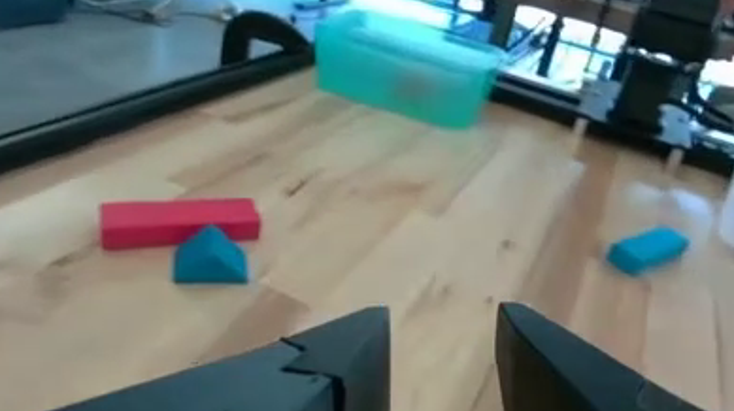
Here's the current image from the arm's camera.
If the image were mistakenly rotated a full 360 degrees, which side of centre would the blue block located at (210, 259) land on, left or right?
Left
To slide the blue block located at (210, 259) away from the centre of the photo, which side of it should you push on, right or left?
Right
